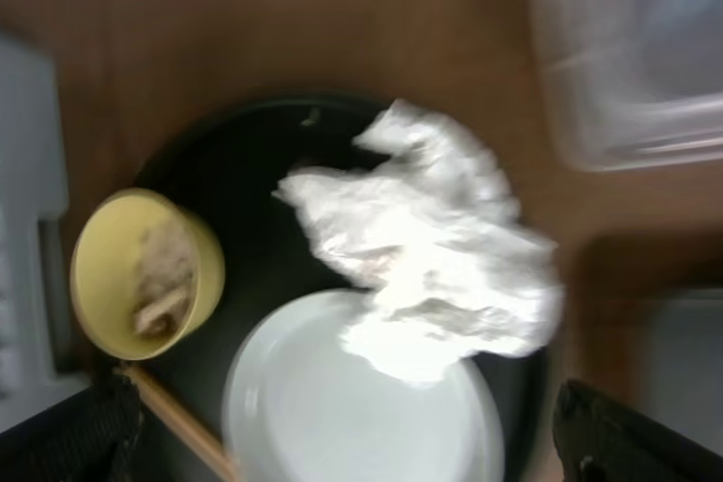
Q1. Tell me the along-axis distance from the gripper's tips to the yellow bowl seen at [137, 209].
A1. 24.4 cm.

Q2. What's the straight-line gap from fingertip to the round black tray seen at [217, 172]?
A2. 28.7 cm.

